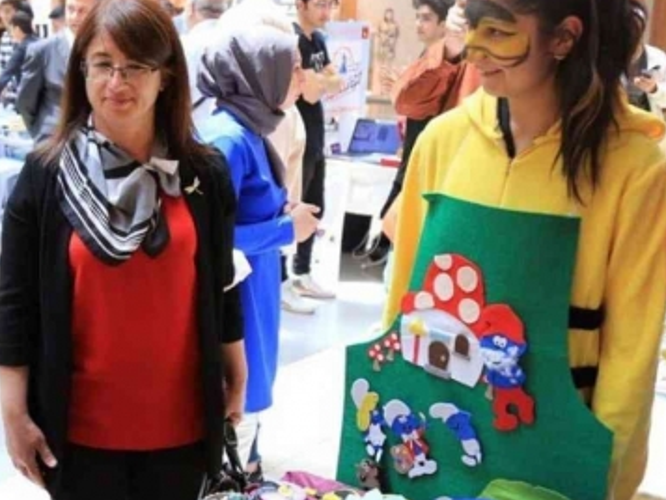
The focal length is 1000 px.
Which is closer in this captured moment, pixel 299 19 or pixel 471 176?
pixel 471 176

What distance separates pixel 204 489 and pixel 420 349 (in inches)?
20.5

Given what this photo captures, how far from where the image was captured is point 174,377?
79.1 inches

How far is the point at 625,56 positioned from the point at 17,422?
1.31m

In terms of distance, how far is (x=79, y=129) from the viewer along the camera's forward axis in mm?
2031

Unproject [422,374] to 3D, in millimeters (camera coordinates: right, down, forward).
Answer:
(156, 221, 1823)

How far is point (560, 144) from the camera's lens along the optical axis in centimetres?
170

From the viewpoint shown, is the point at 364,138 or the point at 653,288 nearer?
the point at 653,288

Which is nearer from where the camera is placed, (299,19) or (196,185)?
(196,185)

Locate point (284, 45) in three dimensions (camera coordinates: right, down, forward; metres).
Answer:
(-0.16, -0.68, 3.35)

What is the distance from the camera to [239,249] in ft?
10.2

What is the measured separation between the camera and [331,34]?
7200mm

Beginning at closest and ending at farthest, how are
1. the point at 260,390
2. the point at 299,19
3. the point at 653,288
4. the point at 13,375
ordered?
the point at 653,288 < the point at 13,375 < the point at 260,390 < the point at 299,19

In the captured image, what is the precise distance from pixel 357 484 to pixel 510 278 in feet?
1.68

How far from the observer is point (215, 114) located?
125 inches

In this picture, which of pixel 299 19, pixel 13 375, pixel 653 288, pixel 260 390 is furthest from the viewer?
pixel 299 19

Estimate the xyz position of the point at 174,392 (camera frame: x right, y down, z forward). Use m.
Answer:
(-0.32, 0.29, 2.01)

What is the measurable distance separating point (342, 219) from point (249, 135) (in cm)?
361

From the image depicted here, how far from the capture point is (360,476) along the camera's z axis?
6.26 feet

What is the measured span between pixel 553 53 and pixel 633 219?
0.30 m

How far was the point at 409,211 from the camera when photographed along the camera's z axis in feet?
6.33

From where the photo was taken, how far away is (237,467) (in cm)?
180

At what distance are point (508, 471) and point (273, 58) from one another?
192 cm
